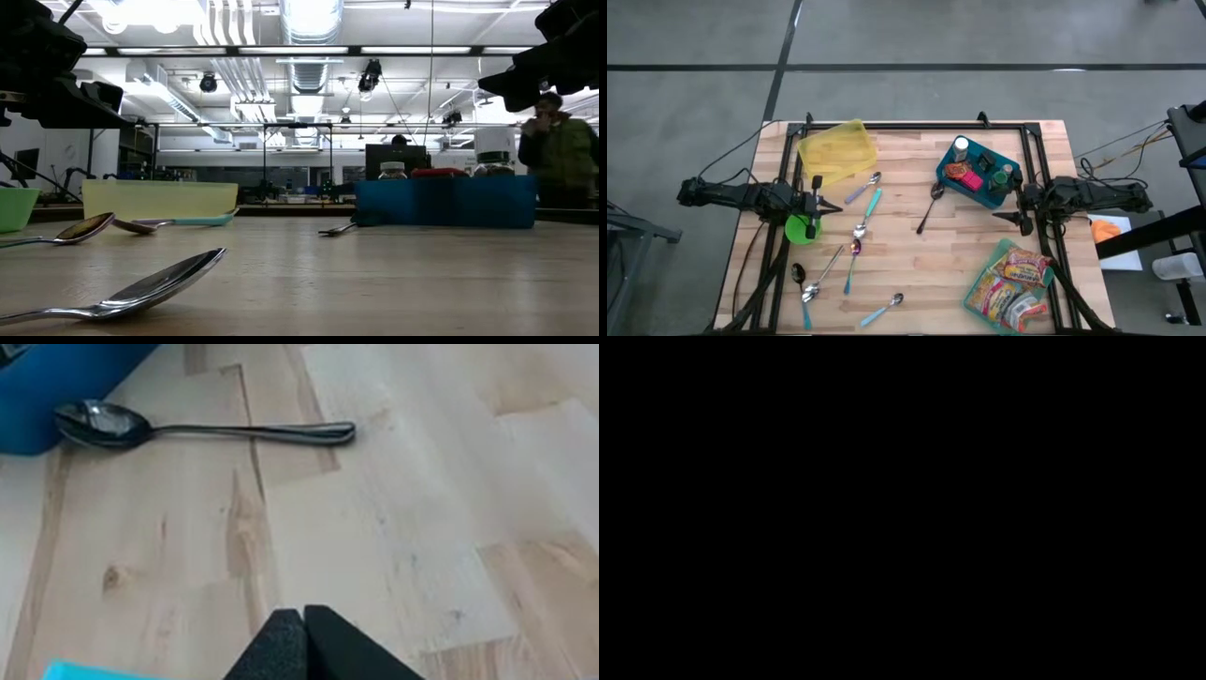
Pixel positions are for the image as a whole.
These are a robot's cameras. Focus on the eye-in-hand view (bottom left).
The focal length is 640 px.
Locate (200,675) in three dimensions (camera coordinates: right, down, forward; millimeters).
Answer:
(-40, 66, 256)

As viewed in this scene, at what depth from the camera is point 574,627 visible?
24.5 centimetres

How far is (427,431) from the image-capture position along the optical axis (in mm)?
365

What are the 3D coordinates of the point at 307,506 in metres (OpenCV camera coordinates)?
(0.003, -0.002, 0.326)

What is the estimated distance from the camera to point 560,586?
0.858 ft

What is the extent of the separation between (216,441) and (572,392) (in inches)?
8.10

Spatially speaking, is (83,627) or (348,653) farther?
(83,627)

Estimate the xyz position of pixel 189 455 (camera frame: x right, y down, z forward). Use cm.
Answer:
(-6.9, -3.5, 39.1)

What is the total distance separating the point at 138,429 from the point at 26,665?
18.1 centimetres

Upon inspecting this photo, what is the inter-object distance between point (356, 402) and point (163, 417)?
13.3 cm

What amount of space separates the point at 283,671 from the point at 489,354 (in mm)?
380

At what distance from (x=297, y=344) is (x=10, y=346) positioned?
254 millimetres

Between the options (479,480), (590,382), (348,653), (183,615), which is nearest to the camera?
(348,653)

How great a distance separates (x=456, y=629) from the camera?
0.253 m

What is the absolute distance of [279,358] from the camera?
0.472 metres

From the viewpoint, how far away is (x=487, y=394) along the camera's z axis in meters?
0.383

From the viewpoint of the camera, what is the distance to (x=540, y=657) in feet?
0.783

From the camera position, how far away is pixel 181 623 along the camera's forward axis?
279 mm

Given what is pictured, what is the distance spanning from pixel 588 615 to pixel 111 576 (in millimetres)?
212

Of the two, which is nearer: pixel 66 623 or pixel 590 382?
pixel 66 623

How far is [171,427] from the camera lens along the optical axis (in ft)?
1.359

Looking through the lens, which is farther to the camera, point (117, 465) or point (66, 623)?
point (117, 465)

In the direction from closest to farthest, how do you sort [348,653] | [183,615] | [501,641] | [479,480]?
[348,653] < [501,641] < [183,615] < [479,480]
